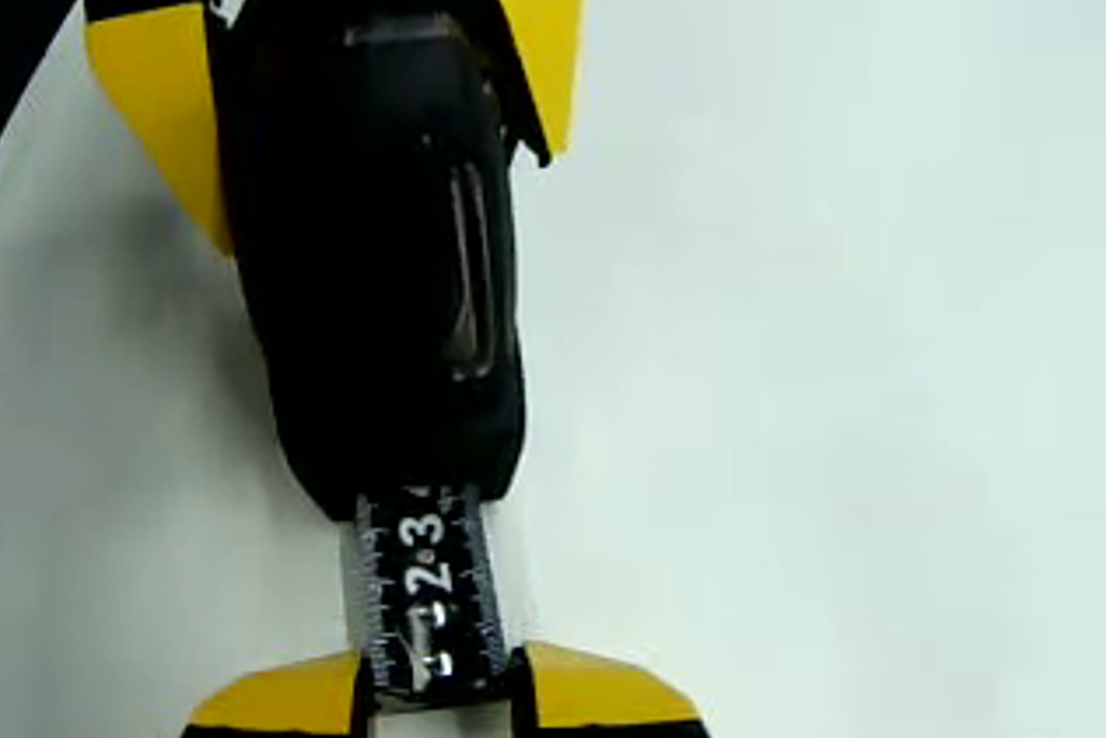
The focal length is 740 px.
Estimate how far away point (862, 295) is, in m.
0.176
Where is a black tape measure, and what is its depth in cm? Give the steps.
Pixel: (432, 631)
Edges: (364, 605), (493, 591)
Apparent size = sqrt((493 - 364)^2 + (605 - 591)^2) = 130 px
Actual size: about 2.2 cm
Depth = focal length * actual size / apparent size = 740 * 2.2 / 130 = 12.5 cm
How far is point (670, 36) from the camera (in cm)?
26.2
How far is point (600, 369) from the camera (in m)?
0.167
